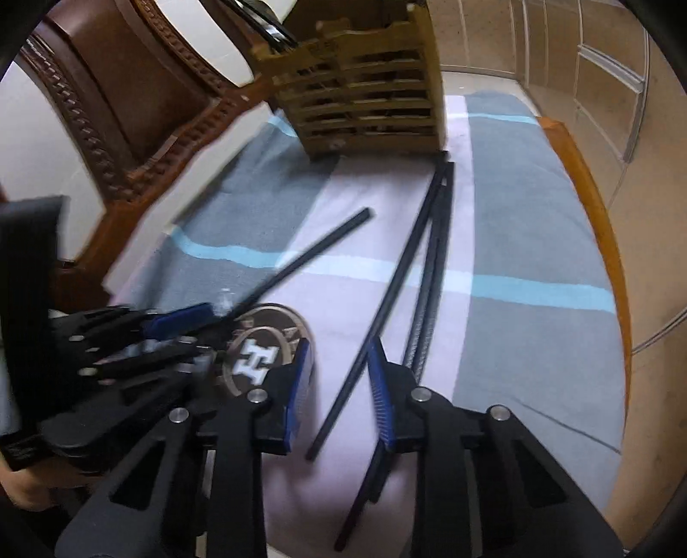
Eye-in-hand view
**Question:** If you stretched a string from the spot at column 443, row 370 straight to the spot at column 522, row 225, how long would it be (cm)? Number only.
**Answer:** 10.7

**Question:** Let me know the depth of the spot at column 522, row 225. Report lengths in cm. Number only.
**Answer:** 13.8

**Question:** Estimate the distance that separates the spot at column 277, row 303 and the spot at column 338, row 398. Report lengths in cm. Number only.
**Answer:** 7.5

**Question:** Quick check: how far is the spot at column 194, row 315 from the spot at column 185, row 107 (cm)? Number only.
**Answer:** 23.0

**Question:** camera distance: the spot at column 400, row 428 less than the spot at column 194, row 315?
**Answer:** Yes

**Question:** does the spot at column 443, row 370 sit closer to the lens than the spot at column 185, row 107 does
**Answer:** Yes

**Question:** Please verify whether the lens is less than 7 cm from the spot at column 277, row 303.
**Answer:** No

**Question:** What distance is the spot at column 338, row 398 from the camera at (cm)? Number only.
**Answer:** 12.0

